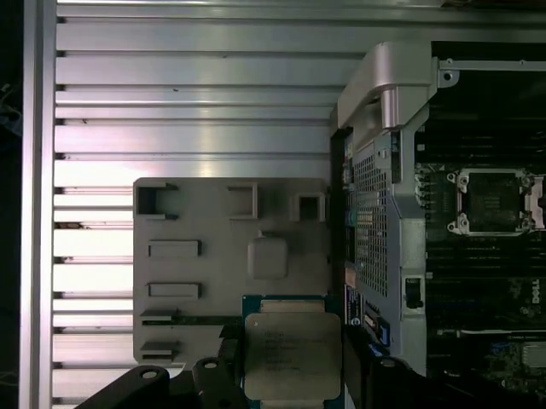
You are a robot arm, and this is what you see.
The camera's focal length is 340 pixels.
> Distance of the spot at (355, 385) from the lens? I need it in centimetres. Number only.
11.7
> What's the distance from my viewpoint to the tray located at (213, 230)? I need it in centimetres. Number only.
37.9
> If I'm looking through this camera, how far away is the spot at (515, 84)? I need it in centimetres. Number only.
26.0
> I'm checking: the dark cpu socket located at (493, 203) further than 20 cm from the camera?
Yes
